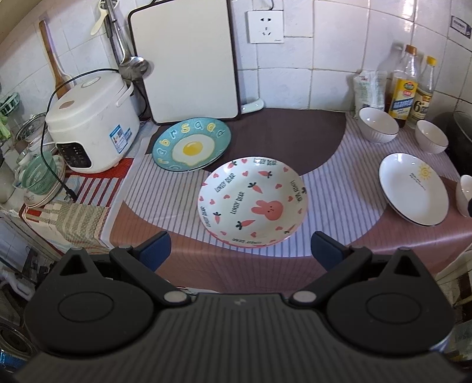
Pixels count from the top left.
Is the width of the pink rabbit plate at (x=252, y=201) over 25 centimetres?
Nope.

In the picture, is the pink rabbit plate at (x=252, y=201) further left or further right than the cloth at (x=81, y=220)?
Right.

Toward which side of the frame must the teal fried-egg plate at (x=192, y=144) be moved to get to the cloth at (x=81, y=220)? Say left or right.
Left.

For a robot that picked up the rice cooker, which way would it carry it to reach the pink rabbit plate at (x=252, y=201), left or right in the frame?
Right.

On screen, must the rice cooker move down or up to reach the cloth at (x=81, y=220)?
Down.

